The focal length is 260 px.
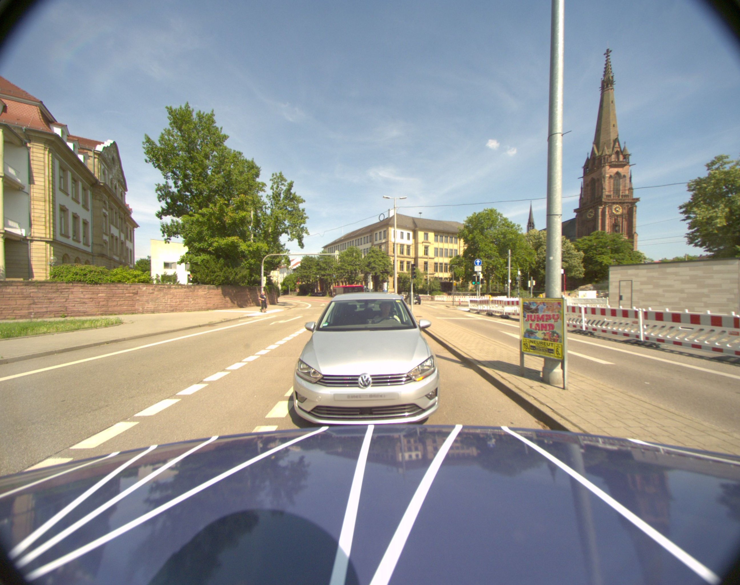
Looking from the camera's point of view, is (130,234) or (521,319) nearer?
(521,319)

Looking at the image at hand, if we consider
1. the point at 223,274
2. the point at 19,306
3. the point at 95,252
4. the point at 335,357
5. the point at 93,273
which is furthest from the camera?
the point at 95,252

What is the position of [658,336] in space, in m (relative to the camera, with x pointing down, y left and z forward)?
(1.68, -11.76, 10.66)

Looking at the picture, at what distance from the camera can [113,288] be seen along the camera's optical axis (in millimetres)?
17611

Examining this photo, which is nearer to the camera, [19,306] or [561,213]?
[561,213]

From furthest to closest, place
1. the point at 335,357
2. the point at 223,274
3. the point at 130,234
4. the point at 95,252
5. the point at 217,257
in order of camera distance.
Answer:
the point at 130,234 > the point at 95,252 > the point at 217,257 > the point at 223,274 > the point at 335,357

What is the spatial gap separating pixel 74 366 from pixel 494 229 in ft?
207

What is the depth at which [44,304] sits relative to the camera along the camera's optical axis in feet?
50.3

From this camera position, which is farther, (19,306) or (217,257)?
(217,257)

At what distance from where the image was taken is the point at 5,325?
479 inches

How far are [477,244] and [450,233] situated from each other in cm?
2002

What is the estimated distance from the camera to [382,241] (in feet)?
235

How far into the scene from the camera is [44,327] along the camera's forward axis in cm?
1120

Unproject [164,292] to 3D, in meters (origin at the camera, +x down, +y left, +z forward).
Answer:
(-0.20, 16.09, 20.17)

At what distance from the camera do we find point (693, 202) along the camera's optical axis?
37.9 m

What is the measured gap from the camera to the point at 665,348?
721cm

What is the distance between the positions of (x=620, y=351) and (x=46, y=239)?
3945cm

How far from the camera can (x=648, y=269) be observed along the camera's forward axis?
11759mm

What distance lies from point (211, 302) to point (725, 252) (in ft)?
200

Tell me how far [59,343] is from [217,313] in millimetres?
13004

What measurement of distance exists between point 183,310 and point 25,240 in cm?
1527

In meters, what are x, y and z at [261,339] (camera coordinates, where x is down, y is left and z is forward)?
(1.67, 4.20, 9.91)

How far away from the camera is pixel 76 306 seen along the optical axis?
1630 cm
